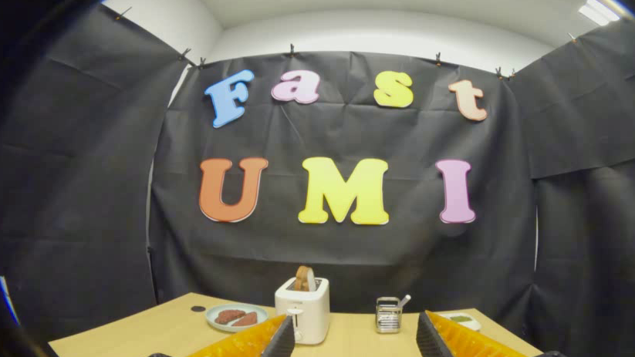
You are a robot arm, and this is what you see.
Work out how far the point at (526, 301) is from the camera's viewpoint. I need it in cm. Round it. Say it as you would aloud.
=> Sixty-nine centimetres
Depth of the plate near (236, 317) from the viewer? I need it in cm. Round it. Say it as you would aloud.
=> Sixty-one centimetres
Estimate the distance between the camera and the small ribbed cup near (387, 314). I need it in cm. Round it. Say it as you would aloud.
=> Fifty-six centimetres
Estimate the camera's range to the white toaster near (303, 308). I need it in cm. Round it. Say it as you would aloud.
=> Fifty centimetres
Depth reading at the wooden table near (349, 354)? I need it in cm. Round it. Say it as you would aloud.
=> Forty-two centimetres
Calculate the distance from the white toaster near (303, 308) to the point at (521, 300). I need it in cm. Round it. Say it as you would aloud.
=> Ninety-six centimetres
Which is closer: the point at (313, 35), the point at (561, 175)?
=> The point at (561, 175)
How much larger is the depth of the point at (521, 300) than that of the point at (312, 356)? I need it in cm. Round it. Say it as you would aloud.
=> Twenty-eight centimetres
